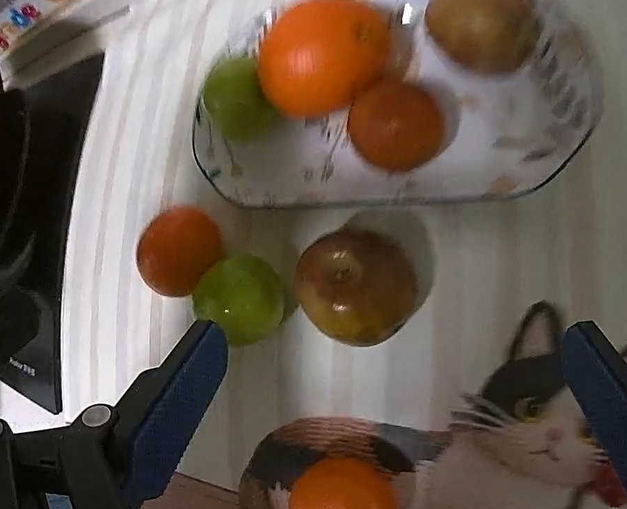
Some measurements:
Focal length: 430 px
Input: depth of the brownish fruit seen at (483, 26)
(1) 0.194 m (2) 0.112 m
Output: 1
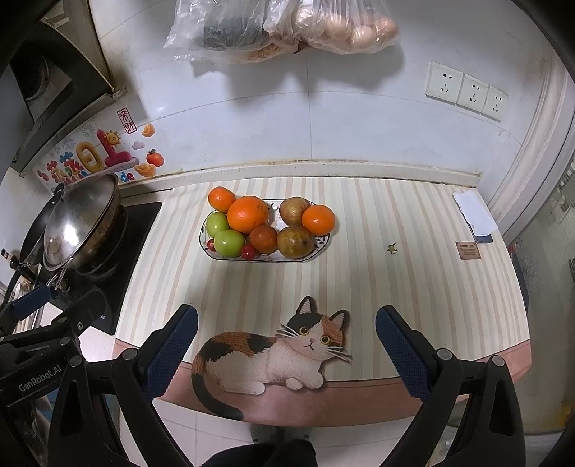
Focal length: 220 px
Input: depth of point (126, 203)
(1) 0.620 m (2) 0.373 m
Output: 1
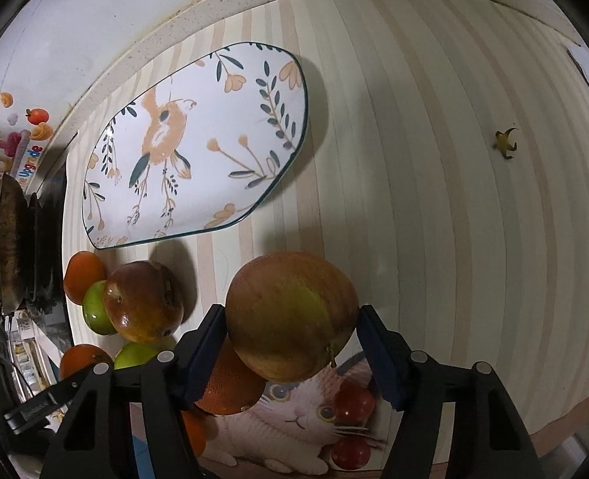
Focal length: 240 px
Input: depth of point (407, 250)
(1) 0.132 m (2) 0.080 m
Output: 1
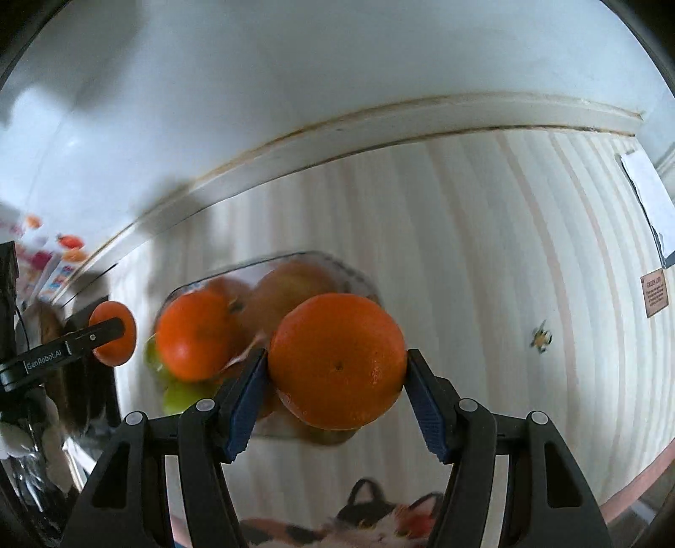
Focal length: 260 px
Input: depth of point (519, 312)
(1) 0.652 m (2) 0.185 m (3) 0.347 m (4) 0.098 m
Output: 2
